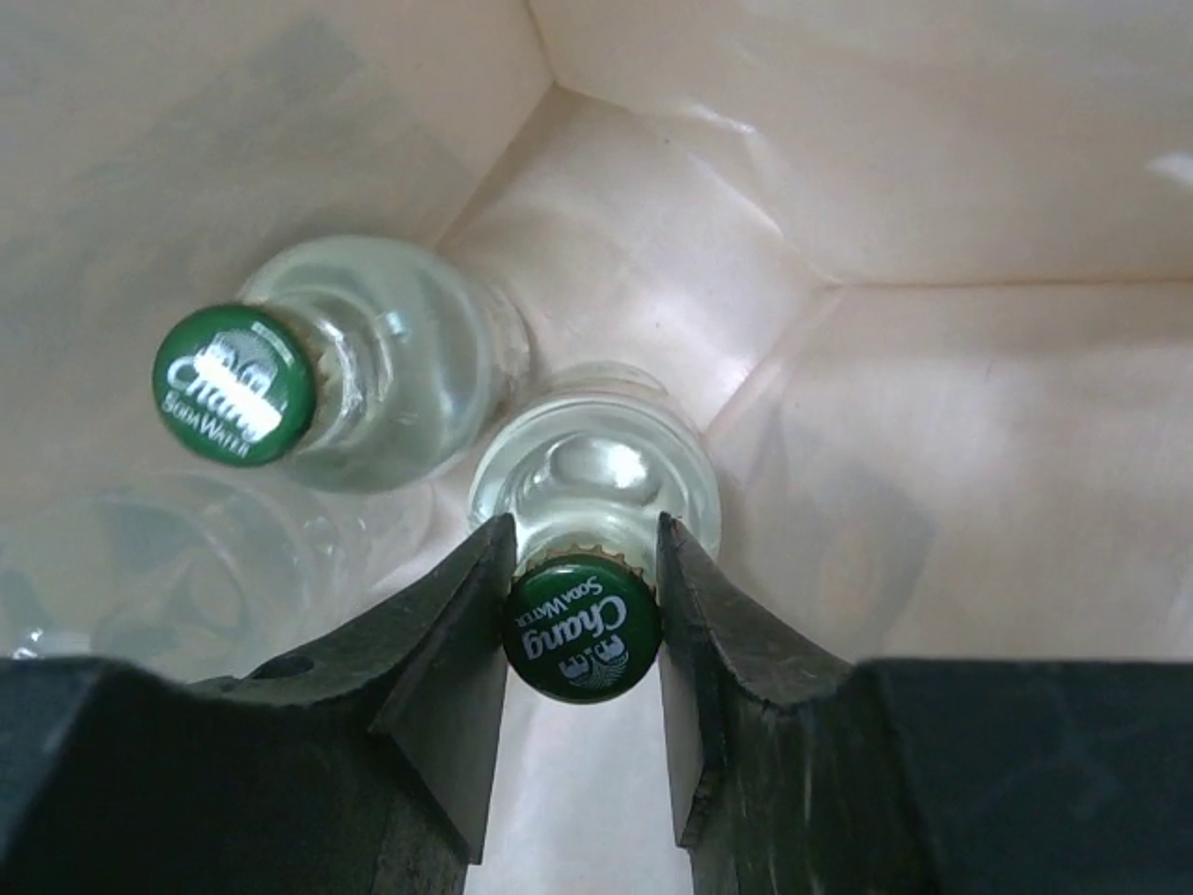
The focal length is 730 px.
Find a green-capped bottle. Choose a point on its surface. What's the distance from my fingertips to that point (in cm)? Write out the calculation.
Where the fingertips would meet: pixel (584, 534), depth: about 14.9 cm
Green-capped bottle: pixel (358, 364), depth: about 13.8 cm
Ahead = object depth - fingertip depth = 13.8 - 14.9 = -1.1 cm
Right of the fingertips: about -4.2 cm
Down from the fingertips: about -3.3 cm
Distance = sqrt(ahead^2 + right^2 + down^2) = sqrt((-1.1)^2 + (-4.2)^2 + (-3.3)^2) = 5.5 cm
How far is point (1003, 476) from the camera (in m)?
0.11
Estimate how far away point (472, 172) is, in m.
0.24
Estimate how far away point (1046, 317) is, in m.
0.11
